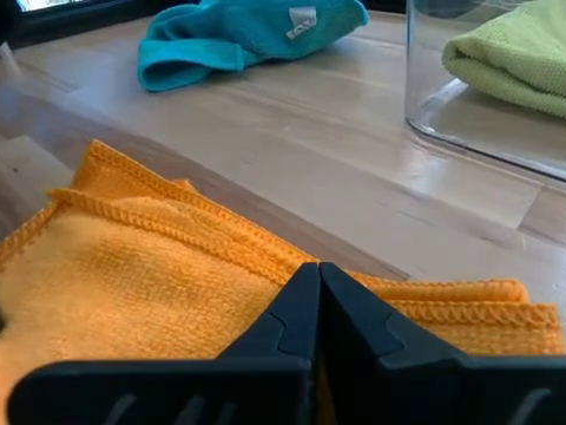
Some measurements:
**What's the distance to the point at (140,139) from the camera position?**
25.2 cm.

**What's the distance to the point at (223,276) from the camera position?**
14.5 cm.

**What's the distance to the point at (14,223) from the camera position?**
19.4 cm.

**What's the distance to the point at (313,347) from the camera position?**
6.2 cm.

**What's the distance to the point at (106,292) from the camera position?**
14.2 cm.

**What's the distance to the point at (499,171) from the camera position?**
20.5 cm.

